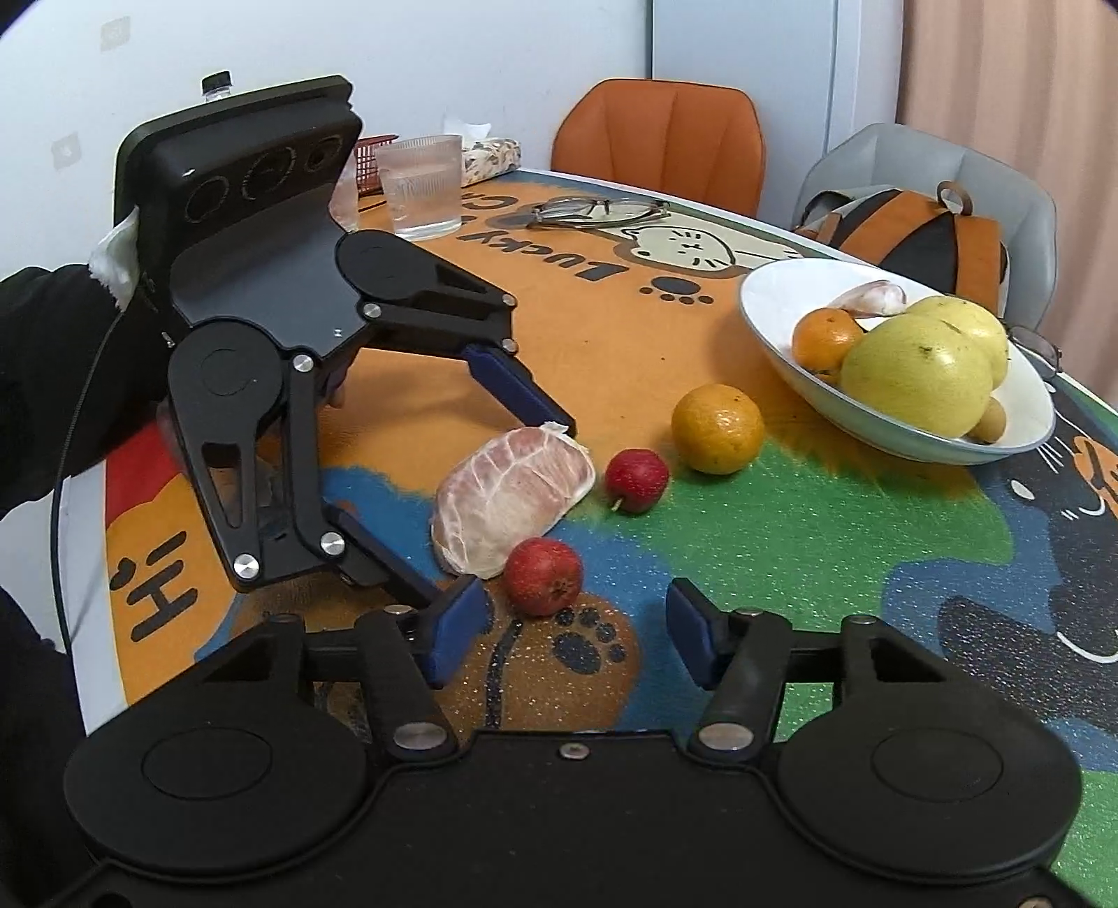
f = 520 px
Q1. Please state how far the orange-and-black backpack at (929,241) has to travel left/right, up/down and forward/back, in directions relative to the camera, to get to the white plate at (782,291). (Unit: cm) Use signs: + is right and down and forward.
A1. -37.0, +20.3, -26.2

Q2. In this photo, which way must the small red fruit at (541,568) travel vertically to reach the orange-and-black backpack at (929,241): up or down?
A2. up

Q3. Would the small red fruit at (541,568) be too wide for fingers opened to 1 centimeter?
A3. yep

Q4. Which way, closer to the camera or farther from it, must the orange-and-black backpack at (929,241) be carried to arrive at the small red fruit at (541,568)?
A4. closer

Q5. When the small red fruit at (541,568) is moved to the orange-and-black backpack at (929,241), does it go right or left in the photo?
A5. right

